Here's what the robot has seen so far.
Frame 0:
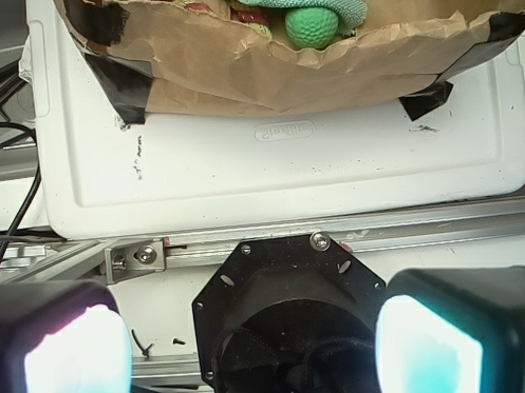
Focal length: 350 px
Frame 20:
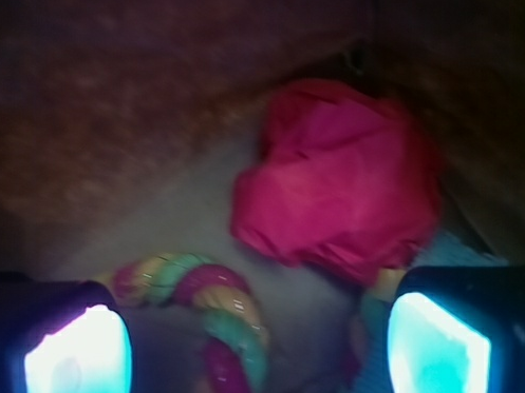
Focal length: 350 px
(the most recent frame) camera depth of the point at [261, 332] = 10.4 centimetres
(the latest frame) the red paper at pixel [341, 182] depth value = 8.6 centimetres
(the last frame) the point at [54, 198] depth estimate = 11.3 centimetres
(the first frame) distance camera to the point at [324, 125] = 30.0 centimetres
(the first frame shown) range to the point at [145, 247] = 30.0 centimetres
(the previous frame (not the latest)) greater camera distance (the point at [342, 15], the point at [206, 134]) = The point at [206, 134]
